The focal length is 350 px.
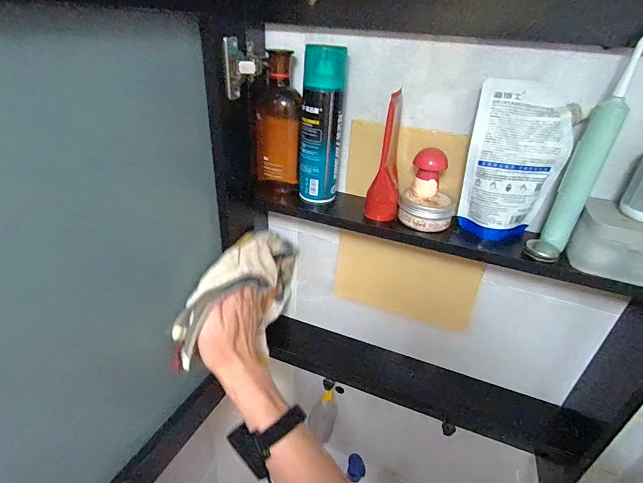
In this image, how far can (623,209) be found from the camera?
36.7 cm

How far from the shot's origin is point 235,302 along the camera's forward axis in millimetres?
449

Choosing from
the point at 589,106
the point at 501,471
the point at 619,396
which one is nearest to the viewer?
the point at 589,106

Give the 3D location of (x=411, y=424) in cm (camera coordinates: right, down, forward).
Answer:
(22.2, 45.2, 87.5)

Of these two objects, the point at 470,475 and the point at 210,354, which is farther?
the point at 470,475

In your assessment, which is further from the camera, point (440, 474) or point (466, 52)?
point (440, 474)

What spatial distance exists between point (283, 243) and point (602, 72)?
419 millimetres

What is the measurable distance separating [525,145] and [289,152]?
0.283 metres

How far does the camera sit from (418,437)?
2.834ft

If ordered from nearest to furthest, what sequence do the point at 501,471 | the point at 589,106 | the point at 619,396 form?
the point at 589,106
the point at 619,396
the point at 501,471

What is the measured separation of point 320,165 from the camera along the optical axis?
46.0 centimetres

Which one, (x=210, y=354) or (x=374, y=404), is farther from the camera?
(x=374, y=404)

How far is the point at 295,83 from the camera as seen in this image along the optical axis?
471 mm

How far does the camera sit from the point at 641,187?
13.66 inches

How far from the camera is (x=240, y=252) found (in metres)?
0.466

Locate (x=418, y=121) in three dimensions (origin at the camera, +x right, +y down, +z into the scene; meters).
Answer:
(0.121, -0.149, 0.441)

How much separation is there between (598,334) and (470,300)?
0.167m

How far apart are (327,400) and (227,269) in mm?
381

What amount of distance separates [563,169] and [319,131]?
0.277 m

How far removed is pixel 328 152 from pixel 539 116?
23.4 cm

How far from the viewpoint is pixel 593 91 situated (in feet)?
1.186

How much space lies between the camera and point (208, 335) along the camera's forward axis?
16.64 inches

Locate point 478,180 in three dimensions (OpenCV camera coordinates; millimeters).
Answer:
(180, -69, 407)
